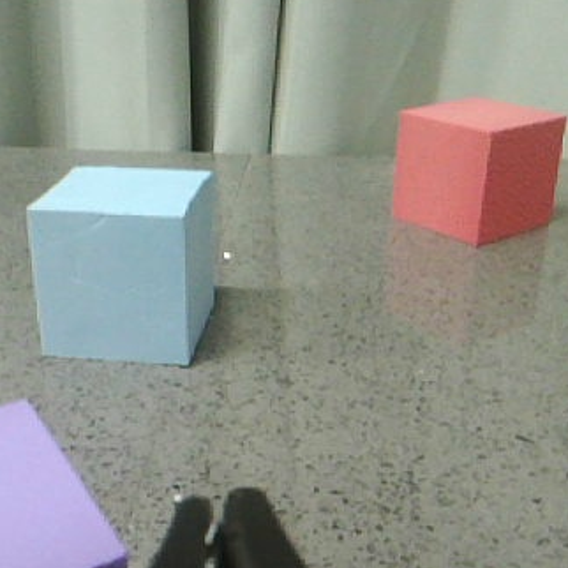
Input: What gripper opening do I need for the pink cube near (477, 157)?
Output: 8.3 cm
